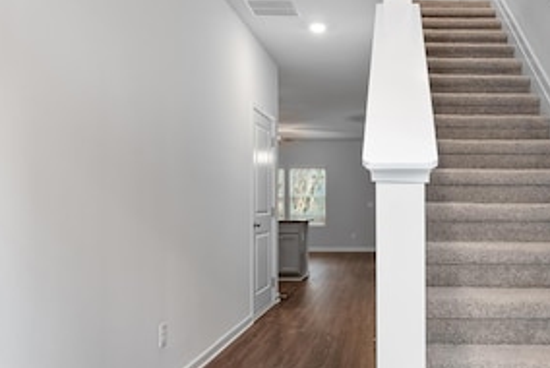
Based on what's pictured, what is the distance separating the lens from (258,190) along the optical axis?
5589 millimetres

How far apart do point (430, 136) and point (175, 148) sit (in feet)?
7.70

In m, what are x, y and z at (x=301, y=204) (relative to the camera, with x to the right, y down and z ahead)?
(0.67, 0.47, 12.83)

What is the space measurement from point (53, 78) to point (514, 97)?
244cm

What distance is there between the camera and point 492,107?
3274 mm

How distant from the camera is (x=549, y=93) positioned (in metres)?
3.01

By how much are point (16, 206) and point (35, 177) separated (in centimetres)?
14

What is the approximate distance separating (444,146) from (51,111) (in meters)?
1.81

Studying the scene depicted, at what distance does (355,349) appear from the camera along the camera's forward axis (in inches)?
159

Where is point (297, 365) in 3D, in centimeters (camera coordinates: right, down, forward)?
(17, 121, 374)

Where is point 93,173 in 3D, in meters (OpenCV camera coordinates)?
(-0.72, -0.04, 2.54)

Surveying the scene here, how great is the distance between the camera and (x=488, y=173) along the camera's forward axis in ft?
8.61

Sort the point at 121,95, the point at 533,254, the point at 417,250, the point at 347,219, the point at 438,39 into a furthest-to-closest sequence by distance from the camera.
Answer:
the point at 347,219 > the point at 438,39 > the point at 121,95 > the point at 533,254 > the point at 417,250

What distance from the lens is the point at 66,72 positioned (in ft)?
7.77

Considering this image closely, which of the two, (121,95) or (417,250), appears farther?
(121,95)

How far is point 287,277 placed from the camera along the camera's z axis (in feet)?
26.9

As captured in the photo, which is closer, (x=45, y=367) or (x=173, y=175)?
(x=45, y=367)

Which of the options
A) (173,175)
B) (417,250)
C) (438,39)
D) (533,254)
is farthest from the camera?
(438,39)

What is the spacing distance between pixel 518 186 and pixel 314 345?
2221 millimetres

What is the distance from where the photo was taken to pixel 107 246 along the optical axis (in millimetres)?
2654

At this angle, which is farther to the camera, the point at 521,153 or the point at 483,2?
the point at 483,2

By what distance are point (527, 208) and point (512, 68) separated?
5.25ft

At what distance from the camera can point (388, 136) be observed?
4.34 ft
